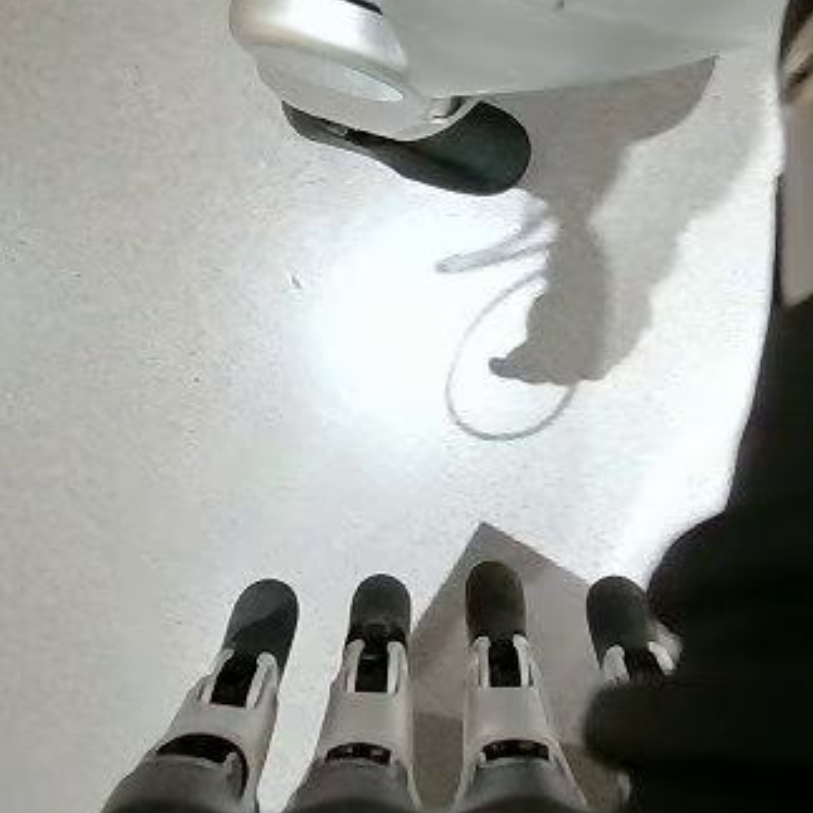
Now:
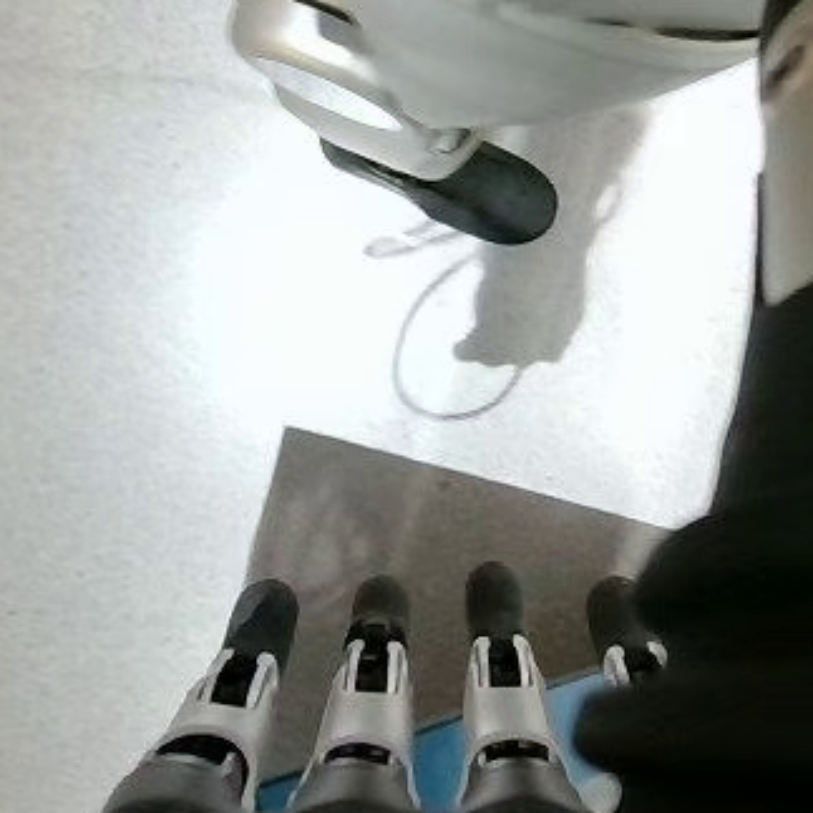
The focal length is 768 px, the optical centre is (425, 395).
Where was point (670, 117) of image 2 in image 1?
out of view
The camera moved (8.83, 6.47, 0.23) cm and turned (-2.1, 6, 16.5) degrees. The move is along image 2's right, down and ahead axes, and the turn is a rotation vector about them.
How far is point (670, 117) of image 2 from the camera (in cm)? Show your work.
In image 1: out of view, so can't triangulate
Depth ≈ 47.2 cm
